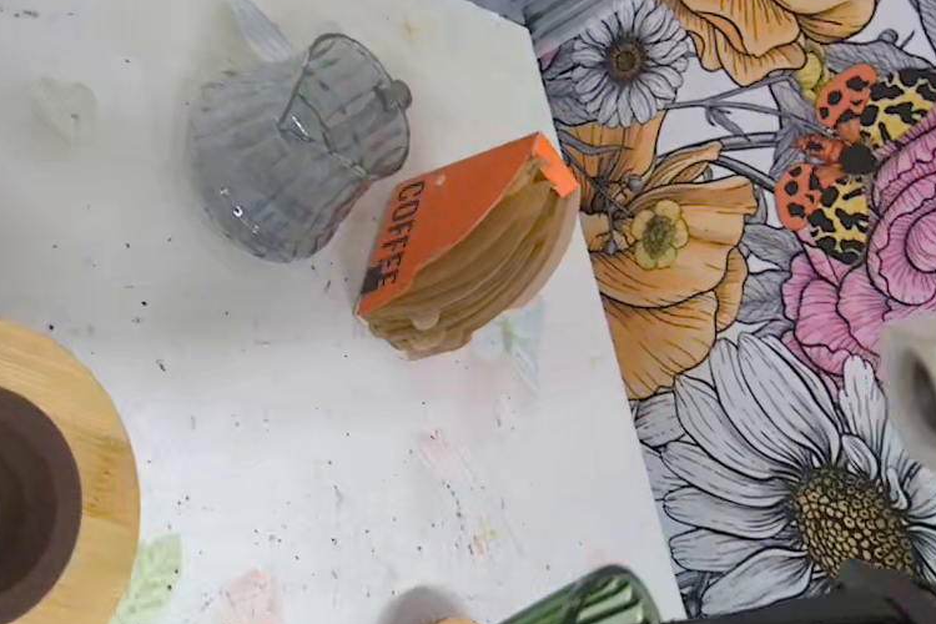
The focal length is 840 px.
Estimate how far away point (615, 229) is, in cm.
84.7
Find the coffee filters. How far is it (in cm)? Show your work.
Position in the image: (469, 248)
Edges: (360, 316), (568, 168)
Span in the image = sqrt((568 - 360)**2 + (316 - 168)**2) = 255 px
Actual span ~ 16.1 cm
Distance = focal length * actual span / span in the image = 840 * 16.1 / 255 = 53.0 cm
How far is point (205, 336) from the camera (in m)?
0.444
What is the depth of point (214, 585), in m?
0.405
